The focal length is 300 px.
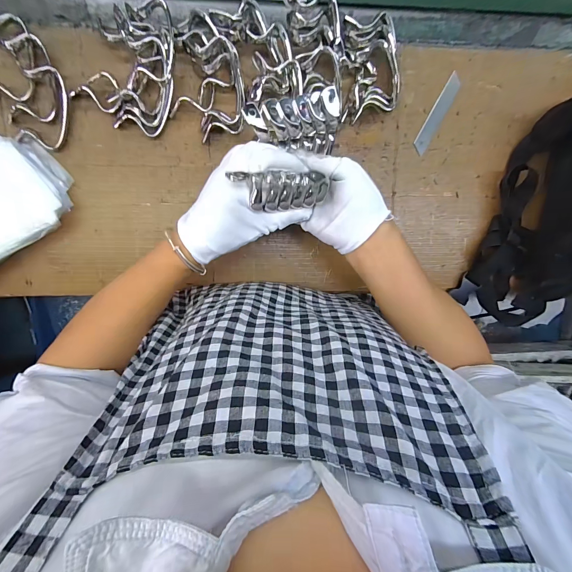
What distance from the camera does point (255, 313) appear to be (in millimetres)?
279

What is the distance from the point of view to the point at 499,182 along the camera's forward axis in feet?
1.37

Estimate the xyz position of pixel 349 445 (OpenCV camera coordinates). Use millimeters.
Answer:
(37, 94, 175)

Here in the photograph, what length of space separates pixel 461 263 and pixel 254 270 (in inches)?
11.50

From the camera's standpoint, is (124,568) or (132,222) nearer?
(124,568)

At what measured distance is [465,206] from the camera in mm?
421

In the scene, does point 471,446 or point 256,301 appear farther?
point 256,301

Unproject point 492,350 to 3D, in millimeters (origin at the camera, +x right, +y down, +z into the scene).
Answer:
(498, 157, 734)

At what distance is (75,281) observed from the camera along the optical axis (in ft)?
1.27

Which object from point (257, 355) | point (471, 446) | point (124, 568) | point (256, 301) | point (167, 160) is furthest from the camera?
point (167, 160)

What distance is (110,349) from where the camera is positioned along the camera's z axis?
30.0cm

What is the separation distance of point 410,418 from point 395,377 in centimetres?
3.1

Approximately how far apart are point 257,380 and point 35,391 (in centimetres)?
18.9

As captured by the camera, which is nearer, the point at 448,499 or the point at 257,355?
the point at 448,499

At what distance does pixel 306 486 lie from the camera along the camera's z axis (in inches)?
6.57

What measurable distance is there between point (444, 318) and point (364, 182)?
17.5 cm

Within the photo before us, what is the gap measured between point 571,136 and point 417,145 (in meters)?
0.16

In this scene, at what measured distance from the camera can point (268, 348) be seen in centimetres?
23.7

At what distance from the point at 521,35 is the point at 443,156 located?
0.17m

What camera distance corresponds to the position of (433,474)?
0.17 m

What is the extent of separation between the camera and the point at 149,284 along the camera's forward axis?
0.31 metres

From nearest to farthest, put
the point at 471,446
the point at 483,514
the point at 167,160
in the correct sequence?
the point at 483,514
the point at 471,446
the point at 167,160

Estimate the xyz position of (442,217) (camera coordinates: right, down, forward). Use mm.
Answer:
(216, -93, 423)
